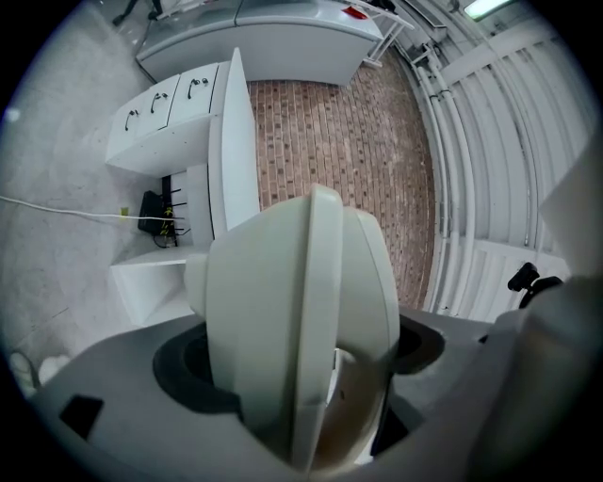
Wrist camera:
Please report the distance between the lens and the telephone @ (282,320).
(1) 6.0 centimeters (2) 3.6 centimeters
(1)
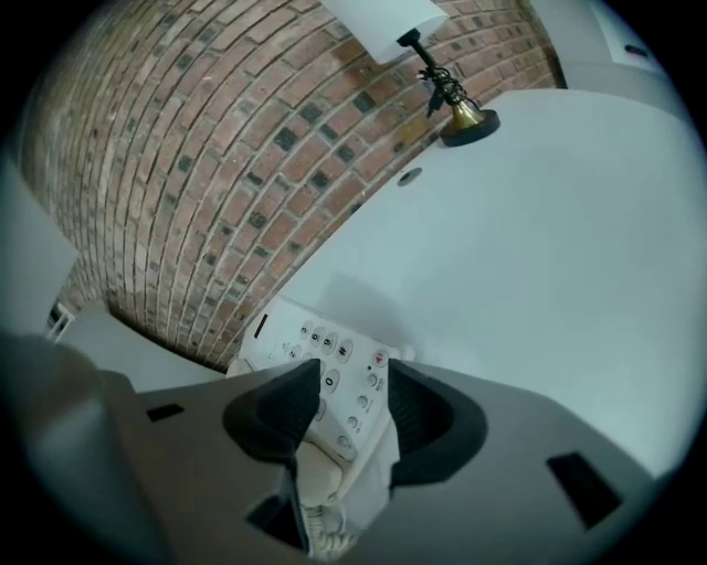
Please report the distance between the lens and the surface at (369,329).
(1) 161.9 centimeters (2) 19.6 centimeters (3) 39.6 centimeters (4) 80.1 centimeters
(2)
